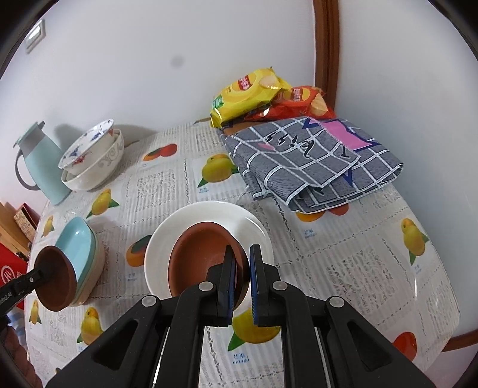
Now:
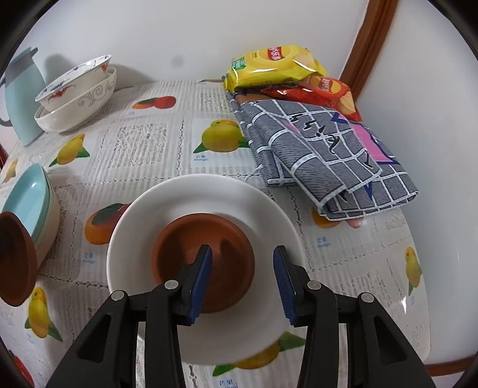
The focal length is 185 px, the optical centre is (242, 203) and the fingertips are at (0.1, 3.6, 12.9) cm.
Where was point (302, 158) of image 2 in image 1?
[270, 172]
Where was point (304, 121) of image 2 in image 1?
[278, 137]
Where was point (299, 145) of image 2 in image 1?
[268, 162]
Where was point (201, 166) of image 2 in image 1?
[205, 196]
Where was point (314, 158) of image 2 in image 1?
[280, 169]
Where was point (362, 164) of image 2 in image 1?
[339, 157]
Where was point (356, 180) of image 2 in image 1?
[330, 174]
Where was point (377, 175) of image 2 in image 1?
[354, 162]
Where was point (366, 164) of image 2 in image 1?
[343, 156]
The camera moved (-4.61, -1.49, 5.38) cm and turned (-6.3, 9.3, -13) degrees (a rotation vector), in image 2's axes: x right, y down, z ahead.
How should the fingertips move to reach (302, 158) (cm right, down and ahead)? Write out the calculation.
Match in image 1: (270, 172)
Lens distortion: small
With the camera's turn undone = (270, 172) rotated by (6.3, -9.3, 13) degrees = (249, 155)
Shift in x = 249 - 302 = -53 px
Pixels from centre = 249 - 242 = 7 px
Depth = (focal length × move right - pixels from centre × move ahead) / shift = (185 × (-4.61) - 7 × 5.38) / (-53) = (-852.85 - 37.66) / (-53) = -890.51 / (-53) = 16.8 cm
Right of the camera ≈ 5.7 cm
Down from the camera ≈ -4.4 cm
Offset = (right, down, depth) - fingertips = (5.7, -4.4, 16.8) - (0.1, 3.6, 12.9) = (5.6, -8.0, 3.9) cm
Would closing now pinch that exact spot? no
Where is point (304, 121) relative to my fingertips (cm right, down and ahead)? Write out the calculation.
Match in image 1: (278, 137)
Lens distortion: too large to triangulate
Depth by eye ≈ 22.7 cm
Right of the camera ≈ 8.6 cm
Down from the camera ≈ -11.4 cm
Offset = (right, down, depth) - fingertips = (8.6, -11.4, 22.7) - (0.1, 3.6, 12.9) = (8.5, -15.0, 9.8) cm
Would closing now pinch that exact spot? no
